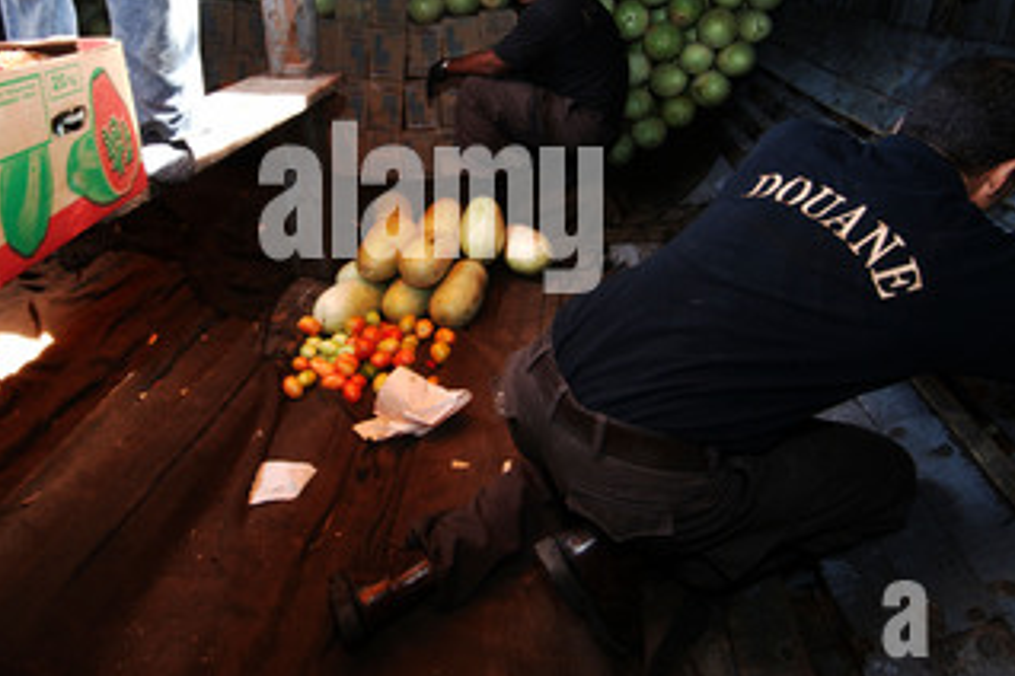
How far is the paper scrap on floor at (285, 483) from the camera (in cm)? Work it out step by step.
Endpoints: (252, 484), (315, 474)
Actual size ≈ 31.3 cm
Size in pixels = √((315 − 252)² + (484 − 474)²) = 64 px
Focal length ≈ 670 px
Distance = focal length × actual size ÷ size in pixels = 670 × 31.3 ÷ 64 = 327.7 cm
